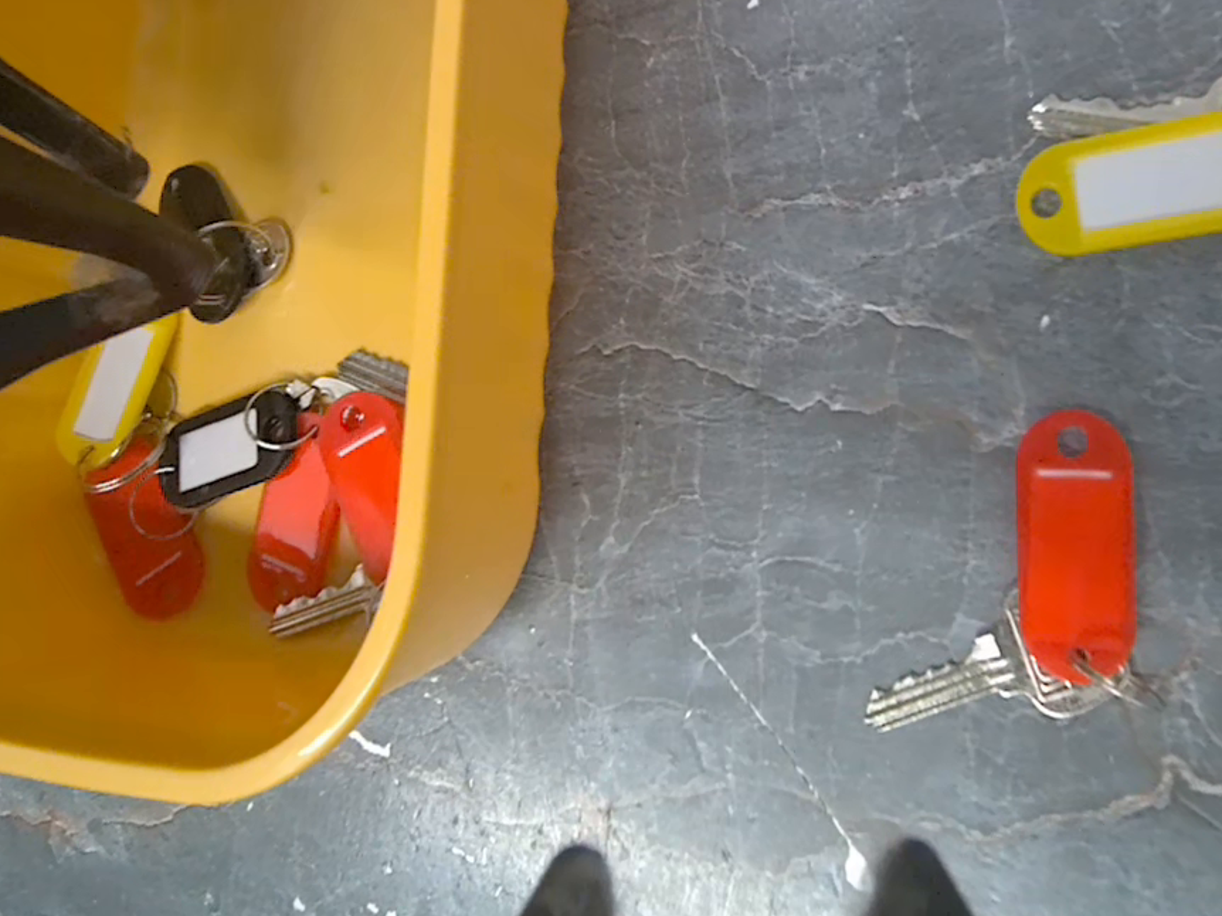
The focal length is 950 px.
gripper opening for the red-tagged key at column 1078, row 572 (m): 0.022
the red-tagged key at column 1078, row 572 camera range (m): 0.188
